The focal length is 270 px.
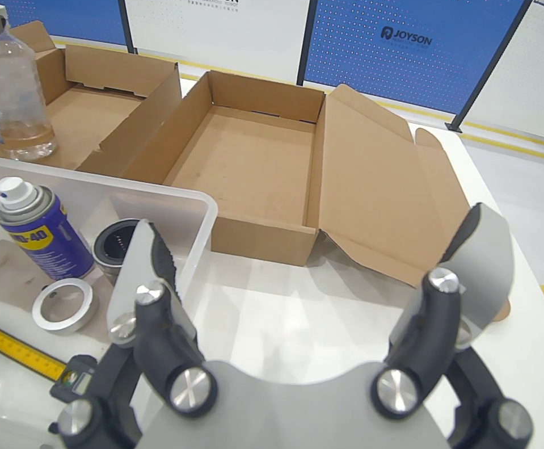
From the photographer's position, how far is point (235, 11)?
1.960m

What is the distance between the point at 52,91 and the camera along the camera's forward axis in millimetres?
471

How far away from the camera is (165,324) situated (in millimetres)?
77

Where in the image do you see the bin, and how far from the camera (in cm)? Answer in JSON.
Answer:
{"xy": [108, 184], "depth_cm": 24.5}

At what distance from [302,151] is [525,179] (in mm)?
2306

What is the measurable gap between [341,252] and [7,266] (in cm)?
36.0

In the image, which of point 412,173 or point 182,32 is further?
point 182,32

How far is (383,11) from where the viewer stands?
1.752 meters

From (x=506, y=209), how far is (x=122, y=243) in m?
2.104

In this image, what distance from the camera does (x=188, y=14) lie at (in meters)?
2.043

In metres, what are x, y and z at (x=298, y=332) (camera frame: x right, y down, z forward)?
(0.027, 0.107, 0.273)

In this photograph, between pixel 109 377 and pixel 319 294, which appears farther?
pixel 319 294

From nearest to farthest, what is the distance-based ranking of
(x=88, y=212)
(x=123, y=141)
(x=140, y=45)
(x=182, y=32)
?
(x=88, y=212) < (x=123, y=141) < (x=182, y=32) < (x=140, y=45)

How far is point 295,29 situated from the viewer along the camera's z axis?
1.972 m

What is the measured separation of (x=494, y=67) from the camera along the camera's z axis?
5.962 ft

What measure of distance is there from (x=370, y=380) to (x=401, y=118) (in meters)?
0.559

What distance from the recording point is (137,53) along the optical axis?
235.5 centimetres

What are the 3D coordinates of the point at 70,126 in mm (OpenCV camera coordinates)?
(-318, -154, 435)
